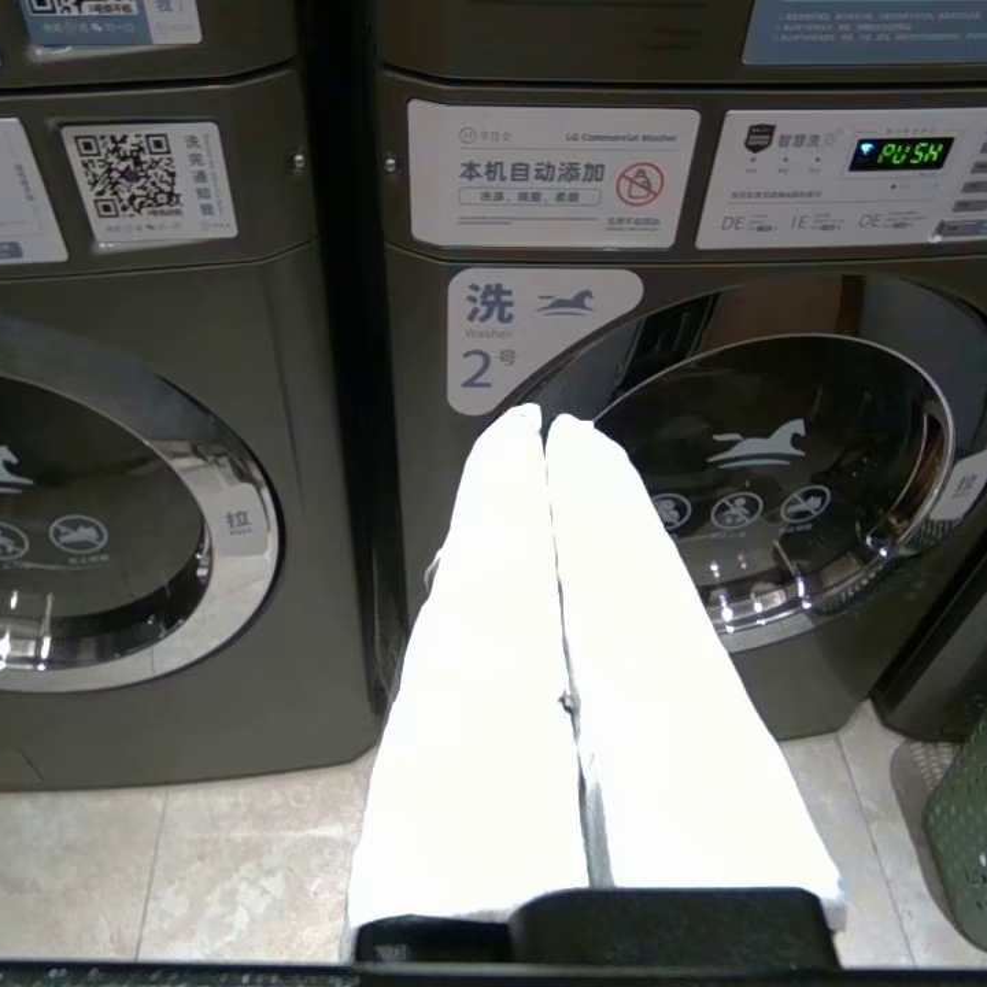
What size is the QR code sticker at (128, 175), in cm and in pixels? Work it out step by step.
Real size ≈ 6.2 cm
Edges: (81, 177), (177, 173)
Size in the image = sqrt((177 - 81)^2 + (177 - 173)^2) = 96 px
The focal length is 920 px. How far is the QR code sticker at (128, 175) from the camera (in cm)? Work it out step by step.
Depth = focal length * real size / size in the image = 920 * 6.2 / 96 = 59.4 cm
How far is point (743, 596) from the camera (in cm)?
105.4
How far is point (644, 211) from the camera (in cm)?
64.6
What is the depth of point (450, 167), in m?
0.621
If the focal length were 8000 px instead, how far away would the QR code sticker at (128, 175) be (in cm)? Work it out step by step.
Depth = focal length * real size / size in the image = 8000 * 6.2 / 96 = 516.7 cm
